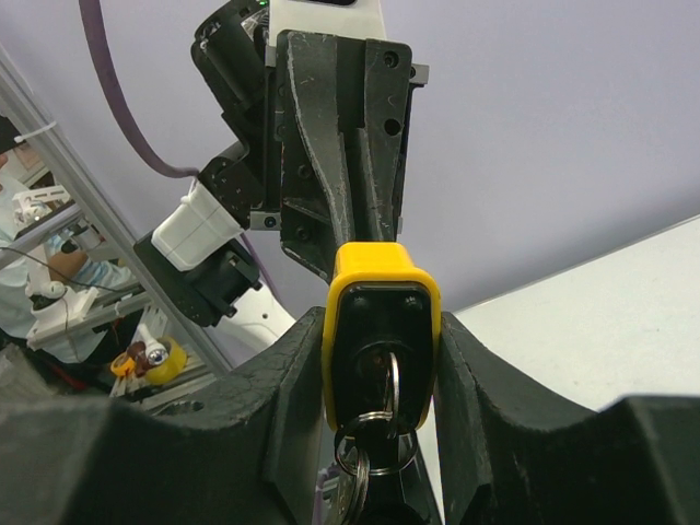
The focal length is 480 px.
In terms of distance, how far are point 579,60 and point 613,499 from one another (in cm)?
79.7

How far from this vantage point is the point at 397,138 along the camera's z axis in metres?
0.204

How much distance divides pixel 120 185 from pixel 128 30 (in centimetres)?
20.4

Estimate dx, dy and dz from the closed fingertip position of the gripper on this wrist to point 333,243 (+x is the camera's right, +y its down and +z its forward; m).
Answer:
(-0.016, -0.026, 0.055)

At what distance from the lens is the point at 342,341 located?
12.1cm

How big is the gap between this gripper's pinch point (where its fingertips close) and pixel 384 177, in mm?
69

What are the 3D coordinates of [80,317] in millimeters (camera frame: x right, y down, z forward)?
(-701, 144, 1294)

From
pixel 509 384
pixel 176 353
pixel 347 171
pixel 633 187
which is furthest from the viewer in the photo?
pixel 176 353

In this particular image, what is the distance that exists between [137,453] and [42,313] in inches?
58.88

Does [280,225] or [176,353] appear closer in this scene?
[280,225]

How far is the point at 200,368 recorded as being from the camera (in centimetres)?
99.4

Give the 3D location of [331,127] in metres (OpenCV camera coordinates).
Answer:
(-0.007, -0.056, 0.196)

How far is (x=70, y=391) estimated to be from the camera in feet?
7.957

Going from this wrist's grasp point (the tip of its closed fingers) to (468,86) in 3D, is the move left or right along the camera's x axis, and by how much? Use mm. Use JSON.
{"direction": "right", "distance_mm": 167}

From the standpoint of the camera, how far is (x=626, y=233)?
868 millimetres

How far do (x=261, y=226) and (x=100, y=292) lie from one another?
4.174ft

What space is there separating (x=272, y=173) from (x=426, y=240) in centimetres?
60.8

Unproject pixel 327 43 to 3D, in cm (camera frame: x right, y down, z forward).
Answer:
(-0.9, -9.4, 20.3)

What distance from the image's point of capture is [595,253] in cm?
88.1

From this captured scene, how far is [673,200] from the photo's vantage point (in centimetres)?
84.2

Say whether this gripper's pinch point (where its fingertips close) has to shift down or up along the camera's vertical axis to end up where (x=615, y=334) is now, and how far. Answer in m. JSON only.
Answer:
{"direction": "down", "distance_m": 0.092}

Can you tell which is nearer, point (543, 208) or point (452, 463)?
point (452, 463)

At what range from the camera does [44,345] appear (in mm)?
1337

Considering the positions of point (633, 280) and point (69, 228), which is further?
point (69, 228)

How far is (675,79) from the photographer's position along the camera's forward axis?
0.719 metres

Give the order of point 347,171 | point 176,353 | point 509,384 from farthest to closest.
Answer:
1. point 176,353
2. point 347,171
3. point 509,384
